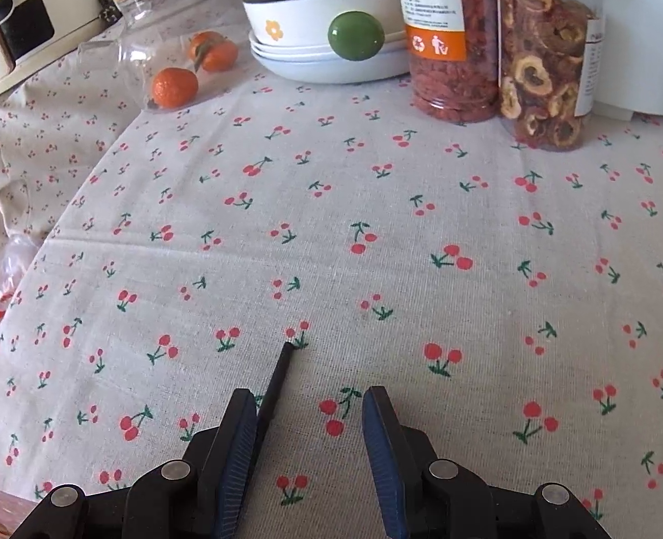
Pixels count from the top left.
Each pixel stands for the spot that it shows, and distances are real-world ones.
point-to-point distance the spot at (10,143)–the spot at (443,301) - 0.590 m
lens-to-spot at (179,81) distance - 0.287 m
closest between the spot at (546,310) and the spot at (253,93) - The spot at (546,310)
excess range of the spot at (272,136) relative to the spot at (443,301) - 0.091 m
farthest of the spot at (280,396) and the spot at (10,143) - The spot at (10,143)
